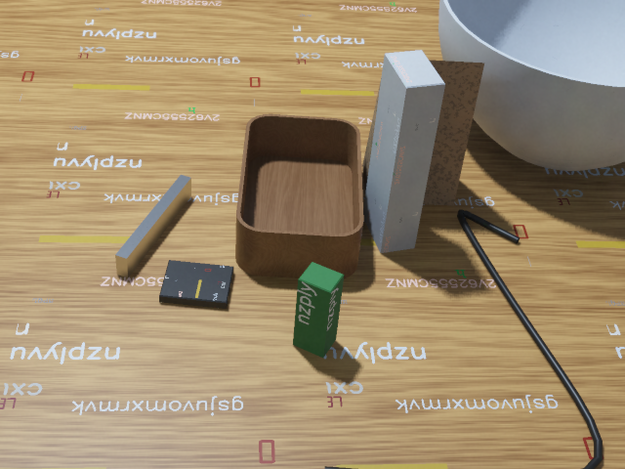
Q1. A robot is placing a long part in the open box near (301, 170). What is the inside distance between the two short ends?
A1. 14.9 cm.

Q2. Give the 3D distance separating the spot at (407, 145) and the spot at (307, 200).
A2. 13.8 cm.

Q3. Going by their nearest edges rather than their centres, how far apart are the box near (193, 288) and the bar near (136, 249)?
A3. 2.2 cm.

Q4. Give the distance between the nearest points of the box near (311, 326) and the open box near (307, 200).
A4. 5.2 cm.

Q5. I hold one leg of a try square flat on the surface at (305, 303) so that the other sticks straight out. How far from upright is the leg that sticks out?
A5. 90 deg.

